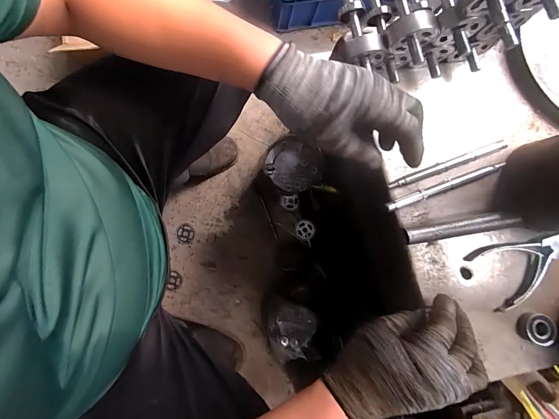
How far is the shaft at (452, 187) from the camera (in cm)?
40.7
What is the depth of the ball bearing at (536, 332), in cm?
37.9
